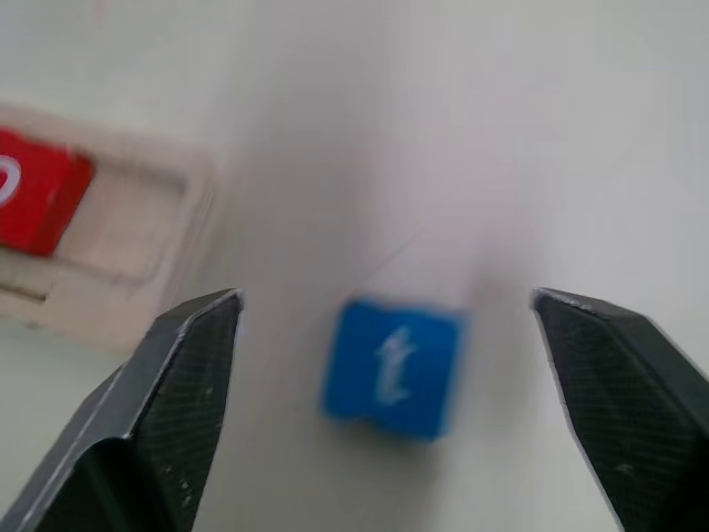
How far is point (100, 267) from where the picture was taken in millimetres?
119

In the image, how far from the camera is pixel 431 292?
11.3 centimetres

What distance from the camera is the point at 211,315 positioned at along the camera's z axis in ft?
0.264

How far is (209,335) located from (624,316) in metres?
0.073

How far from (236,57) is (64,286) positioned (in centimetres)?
8.3

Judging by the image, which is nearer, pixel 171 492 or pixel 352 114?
pixel 171 492

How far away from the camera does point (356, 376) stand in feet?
0.341

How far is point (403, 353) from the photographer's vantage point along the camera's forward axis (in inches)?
4.09

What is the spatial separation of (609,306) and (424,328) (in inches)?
1.60

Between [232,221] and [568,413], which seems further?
[232,221]

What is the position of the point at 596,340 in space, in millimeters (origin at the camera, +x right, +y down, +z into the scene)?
(43, 13, 75)

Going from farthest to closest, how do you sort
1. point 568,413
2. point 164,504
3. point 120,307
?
point 120,307, point 568,413, point 164,504

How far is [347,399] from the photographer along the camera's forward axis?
0.103 m

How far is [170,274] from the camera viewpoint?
0.388ft

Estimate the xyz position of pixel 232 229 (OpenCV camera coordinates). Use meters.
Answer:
(-0.033, -0.010, 0.121)

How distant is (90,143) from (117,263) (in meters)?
0.038

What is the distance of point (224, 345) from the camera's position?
0.287 ft

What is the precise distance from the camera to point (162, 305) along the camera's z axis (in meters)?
0.117

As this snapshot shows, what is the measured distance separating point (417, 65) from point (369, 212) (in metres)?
0.048

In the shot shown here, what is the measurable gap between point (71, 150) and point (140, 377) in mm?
92

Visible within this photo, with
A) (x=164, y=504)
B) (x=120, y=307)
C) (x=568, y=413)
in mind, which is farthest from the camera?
(x=120, y=307)

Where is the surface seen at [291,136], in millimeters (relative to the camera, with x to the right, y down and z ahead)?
(-17, -38, 127)
